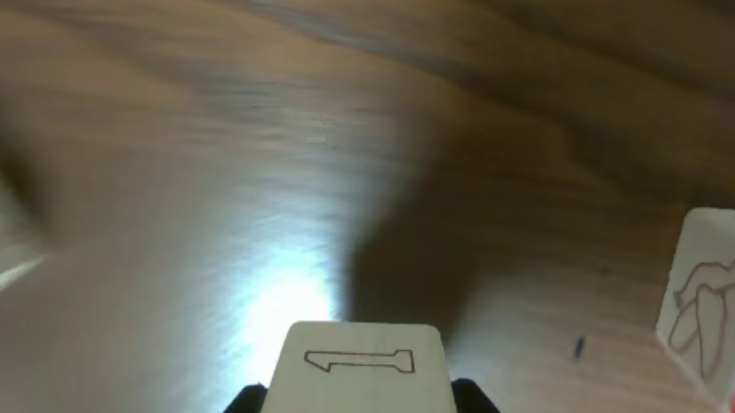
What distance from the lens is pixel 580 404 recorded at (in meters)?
0.118

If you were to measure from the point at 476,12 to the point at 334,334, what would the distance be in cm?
6.7

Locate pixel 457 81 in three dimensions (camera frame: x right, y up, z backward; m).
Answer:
(0.018, 0.025, -0.106)

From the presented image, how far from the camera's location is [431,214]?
0.371ft

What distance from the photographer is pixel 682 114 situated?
0.103 m

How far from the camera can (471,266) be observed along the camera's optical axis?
0.375 ft

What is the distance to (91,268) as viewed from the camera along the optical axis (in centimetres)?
12.7

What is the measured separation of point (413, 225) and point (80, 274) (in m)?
0.084

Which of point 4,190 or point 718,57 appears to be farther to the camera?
point 4,190

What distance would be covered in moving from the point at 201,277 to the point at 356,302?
0.124 ft

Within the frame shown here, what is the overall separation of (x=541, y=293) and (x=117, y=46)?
10.7cm

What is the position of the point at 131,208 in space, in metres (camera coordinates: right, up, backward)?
(-0.056, 0.000, -0.122)

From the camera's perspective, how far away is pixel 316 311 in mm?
122

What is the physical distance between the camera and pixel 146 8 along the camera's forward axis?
111mm

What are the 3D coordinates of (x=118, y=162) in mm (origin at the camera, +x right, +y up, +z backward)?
(-57, 10, -120)

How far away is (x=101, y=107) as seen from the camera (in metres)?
0.117

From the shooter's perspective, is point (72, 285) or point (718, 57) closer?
point (718, 57)

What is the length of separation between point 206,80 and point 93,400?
0.302 ft

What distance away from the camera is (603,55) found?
0.102 metres

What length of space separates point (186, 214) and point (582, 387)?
98 millimetres
